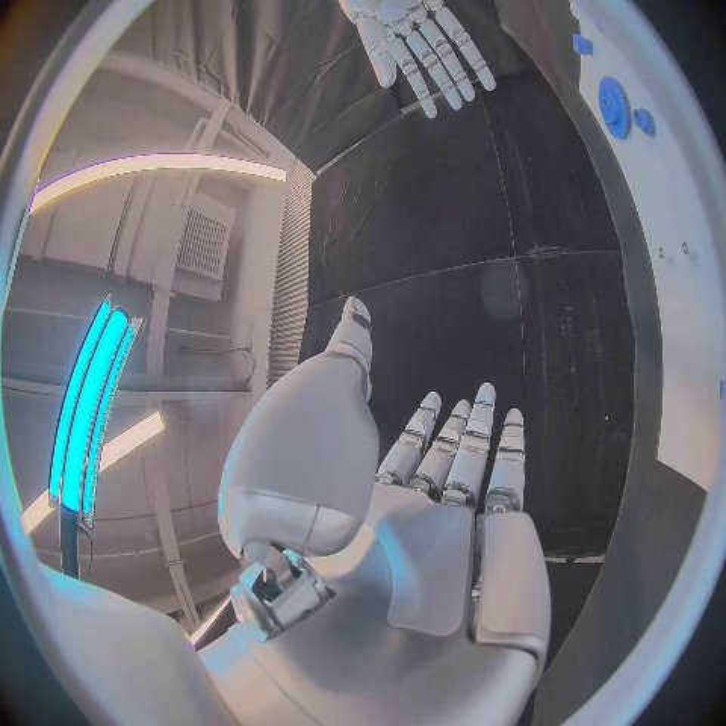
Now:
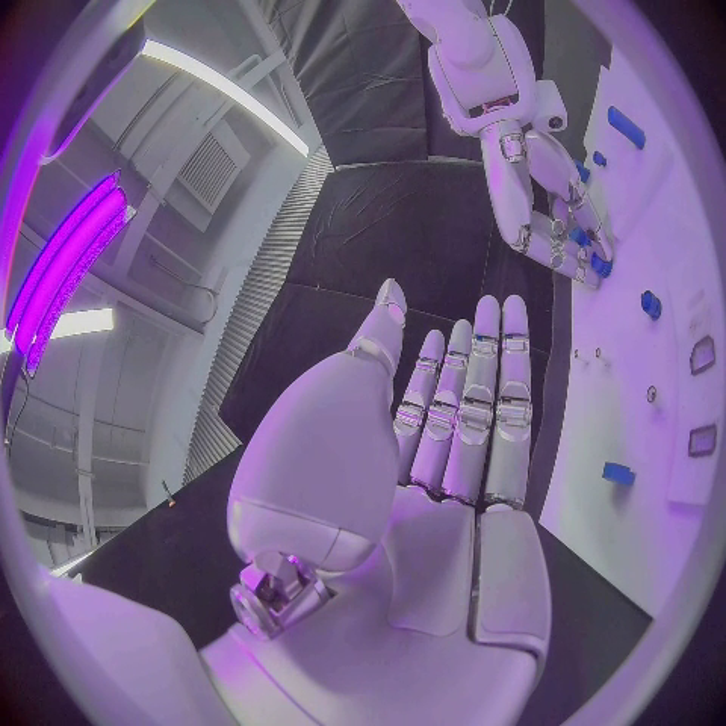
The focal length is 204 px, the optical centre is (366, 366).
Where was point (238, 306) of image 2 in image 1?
[273, 350]
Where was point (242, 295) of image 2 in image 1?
[274, 338]
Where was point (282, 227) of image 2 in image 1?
[288, 257]
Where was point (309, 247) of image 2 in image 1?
[320, 261]
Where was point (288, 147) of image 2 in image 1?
[266, 181]
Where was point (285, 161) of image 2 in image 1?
[268, 195]
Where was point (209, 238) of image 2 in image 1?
[226, 302]
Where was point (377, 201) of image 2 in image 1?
[369, 181]
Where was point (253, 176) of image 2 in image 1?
[244, 225]
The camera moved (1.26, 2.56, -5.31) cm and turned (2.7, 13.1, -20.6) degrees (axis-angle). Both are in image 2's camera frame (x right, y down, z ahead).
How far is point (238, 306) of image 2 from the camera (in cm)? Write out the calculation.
Same point in image 1: (273, 350)
Lens distortion: too large to triangulate
Depth by eye ≈ 125.9 cm
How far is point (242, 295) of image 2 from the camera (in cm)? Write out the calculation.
Same point in image 1: (274, 338)
Lens distortion: too large to triangulate
Depth by eye ≈ 126.9 cm
